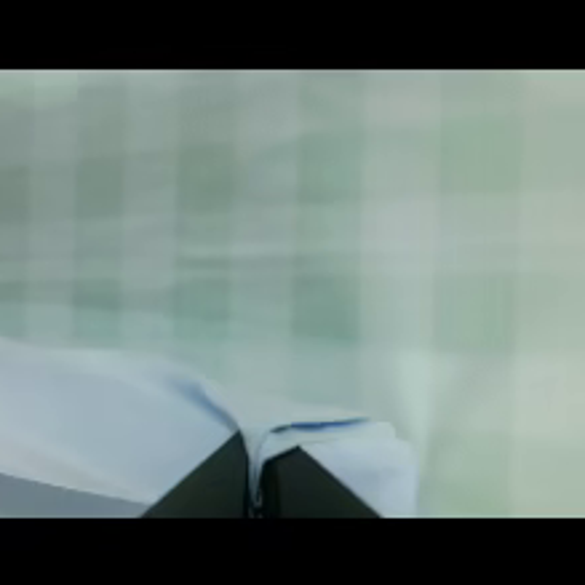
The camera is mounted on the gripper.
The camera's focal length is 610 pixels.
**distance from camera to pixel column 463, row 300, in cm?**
33.5 cm

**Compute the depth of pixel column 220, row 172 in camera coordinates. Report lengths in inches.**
15.1 in

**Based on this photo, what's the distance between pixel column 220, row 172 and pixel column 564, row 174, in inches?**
7.6 in

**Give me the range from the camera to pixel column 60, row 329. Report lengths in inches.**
16.4 in

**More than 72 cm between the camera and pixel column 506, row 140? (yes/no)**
no

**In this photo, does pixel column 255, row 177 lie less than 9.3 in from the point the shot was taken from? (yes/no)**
no

